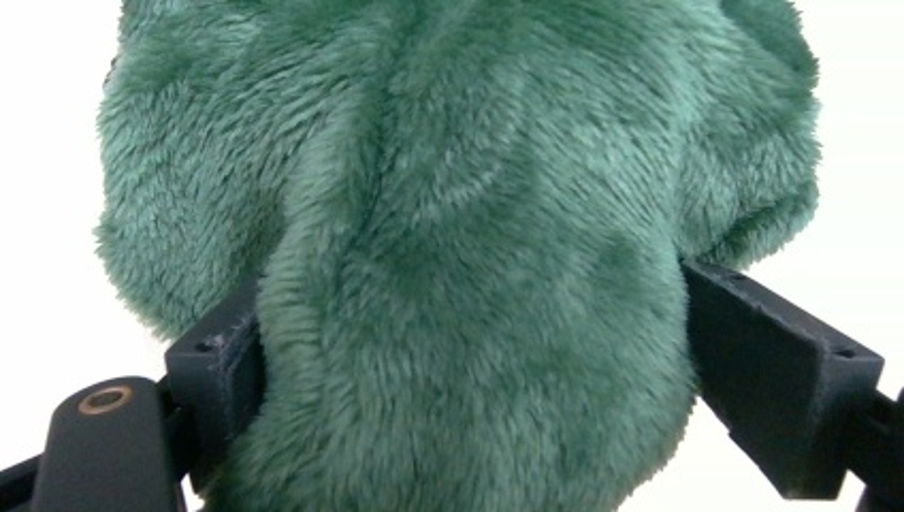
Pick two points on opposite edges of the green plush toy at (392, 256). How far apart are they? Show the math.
True size ≈ 12.3 cm
Endpoints: (103, 256), (760, 256)
Apparent size = 760 − 103 = 657 px
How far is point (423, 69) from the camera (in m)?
0.07
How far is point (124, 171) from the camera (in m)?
0.08
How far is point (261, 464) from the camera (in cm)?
6.6
